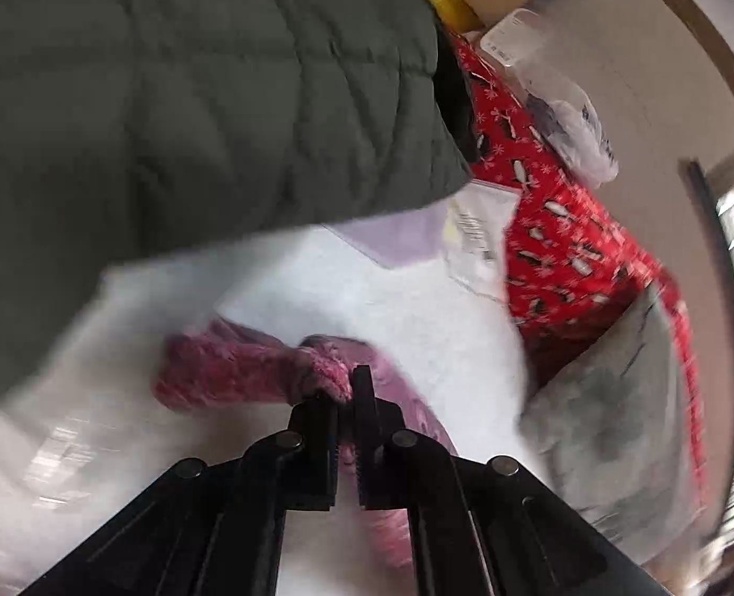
Which is farther from the spot the photo was taken from, the spot at pixel x=257, y=276 or the spot at pixel x=207, y=363?

The spot at pixel x=257, y=276.

Which is farther from the spot the photo was taken from, the spot at pixel x=105, y=329 or the spot at pixel x=602, y=169?

The spot at pixel x=602, y=169.

Which is farther from the spot the photo was taken from, the spot at pixel x=352, y=317 or the spot at pixel x=533, y=138?

The spot at pixel x=533, y=138.

In the actual world, the spot at pixel x=257, y=276 is how far from the spot at pixel x=352, y=317 in cm? Roughly is fine.

About 9 cm.

